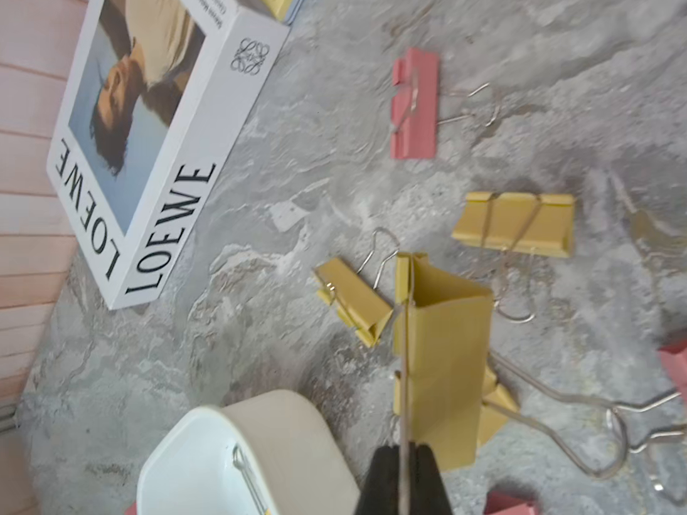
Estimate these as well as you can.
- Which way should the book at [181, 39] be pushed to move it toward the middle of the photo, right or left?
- Right
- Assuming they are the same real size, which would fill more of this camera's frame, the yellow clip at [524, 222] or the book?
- The yellow clip
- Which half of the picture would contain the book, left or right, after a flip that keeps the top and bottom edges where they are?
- Right
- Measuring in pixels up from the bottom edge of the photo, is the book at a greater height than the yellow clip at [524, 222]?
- Yes
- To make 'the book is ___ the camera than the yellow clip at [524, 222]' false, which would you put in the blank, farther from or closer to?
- Closer to
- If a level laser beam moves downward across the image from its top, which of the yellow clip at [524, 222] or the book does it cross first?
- The book
